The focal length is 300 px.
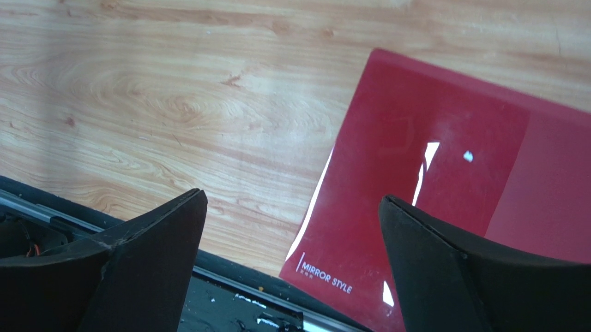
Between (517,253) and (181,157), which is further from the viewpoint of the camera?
(181,157)

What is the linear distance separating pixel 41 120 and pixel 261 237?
0.375 m

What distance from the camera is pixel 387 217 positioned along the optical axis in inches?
5.26

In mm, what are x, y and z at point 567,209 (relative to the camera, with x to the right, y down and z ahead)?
(217, 35, 232)

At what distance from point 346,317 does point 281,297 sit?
2.93 inches

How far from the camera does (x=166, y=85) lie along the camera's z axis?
1.142 feet

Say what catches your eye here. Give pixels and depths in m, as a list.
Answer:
- red sheet [444,173]: 0.258 m

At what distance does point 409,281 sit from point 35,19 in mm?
553

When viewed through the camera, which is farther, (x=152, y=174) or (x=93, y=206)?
(x=93, y=206)

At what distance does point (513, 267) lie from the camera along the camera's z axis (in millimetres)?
58

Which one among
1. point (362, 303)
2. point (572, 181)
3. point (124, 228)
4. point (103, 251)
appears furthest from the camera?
point (362, 303)

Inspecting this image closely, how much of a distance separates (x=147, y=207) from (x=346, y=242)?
0.258 meters

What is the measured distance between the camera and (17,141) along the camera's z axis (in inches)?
17.94

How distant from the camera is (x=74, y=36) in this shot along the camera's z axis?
15.27 inches

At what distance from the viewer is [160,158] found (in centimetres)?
36.5

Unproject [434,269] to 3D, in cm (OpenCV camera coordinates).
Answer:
(4.3, 3.2, 9.0)

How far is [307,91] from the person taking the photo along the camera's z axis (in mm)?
293

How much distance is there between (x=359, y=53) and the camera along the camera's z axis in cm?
27.2
